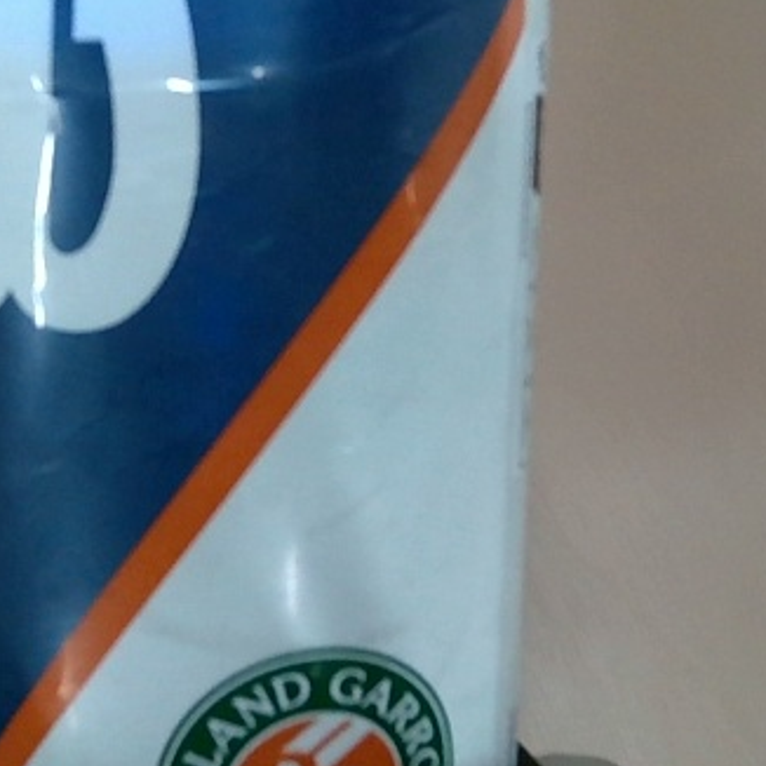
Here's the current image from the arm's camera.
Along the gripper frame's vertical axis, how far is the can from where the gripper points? Up 9.8 cm.
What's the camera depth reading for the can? Around 8.2 cm.
